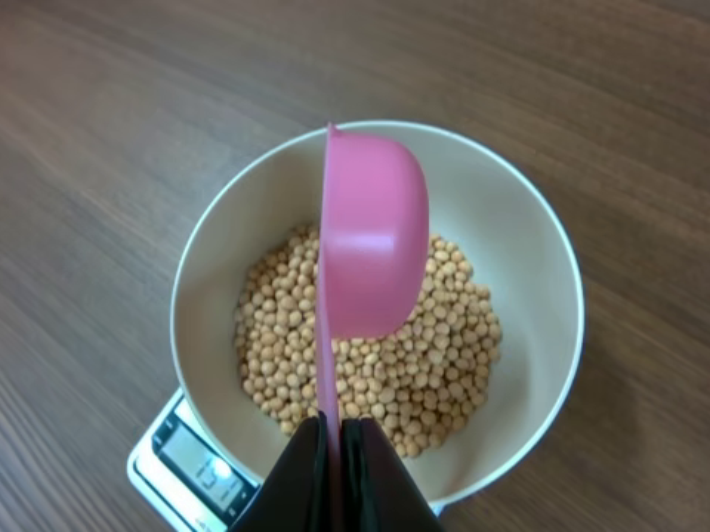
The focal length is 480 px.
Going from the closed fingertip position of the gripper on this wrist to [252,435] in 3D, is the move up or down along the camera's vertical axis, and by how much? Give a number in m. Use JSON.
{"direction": "down", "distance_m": 0.037}

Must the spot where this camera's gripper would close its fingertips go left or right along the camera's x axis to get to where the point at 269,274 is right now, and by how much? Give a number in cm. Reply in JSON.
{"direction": "left", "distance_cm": 4.1}

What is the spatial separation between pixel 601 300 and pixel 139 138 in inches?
13.82

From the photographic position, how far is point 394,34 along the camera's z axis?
387 millimetres

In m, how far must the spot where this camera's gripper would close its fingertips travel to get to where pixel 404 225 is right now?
0.062

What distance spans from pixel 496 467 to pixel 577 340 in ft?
0.179

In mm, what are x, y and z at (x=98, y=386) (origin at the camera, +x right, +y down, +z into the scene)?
(-163, 77, 299)

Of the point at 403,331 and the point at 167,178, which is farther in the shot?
the point at 167,178

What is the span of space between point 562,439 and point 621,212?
147mm

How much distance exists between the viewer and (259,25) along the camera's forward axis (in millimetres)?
410

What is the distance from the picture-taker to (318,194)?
0.252m

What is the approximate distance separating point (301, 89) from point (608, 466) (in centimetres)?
32.4

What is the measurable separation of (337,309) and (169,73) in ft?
1.158

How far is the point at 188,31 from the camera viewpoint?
418mm

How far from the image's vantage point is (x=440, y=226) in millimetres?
259

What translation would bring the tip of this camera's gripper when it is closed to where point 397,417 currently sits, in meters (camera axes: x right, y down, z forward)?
(0.022, 0.036, 0.128)

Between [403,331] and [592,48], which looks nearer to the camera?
[403,331]

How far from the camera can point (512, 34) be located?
1.219ft

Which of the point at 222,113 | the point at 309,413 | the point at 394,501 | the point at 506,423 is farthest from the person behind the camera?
the point at 222,113

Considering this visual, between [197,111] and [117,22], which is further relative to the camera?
[117,22]

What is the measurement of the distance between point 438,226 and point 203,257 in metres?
0.123

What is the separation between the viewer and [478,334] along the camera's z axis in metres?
0.236

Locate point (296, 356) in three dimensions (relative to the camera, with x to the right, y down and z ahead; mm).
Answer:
(-28, 43, 228)

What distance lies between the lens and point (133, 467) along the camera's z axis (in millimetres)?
263

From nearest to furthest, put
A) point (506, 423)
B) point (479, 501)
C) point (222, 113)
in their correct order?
point (506, 423) < point (479, 501) < point (222, 113)

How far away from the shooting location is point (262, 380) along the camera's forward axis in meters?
0.227

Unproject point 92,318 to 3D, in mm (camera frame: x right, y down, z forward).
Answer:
(-178, 36, 318)
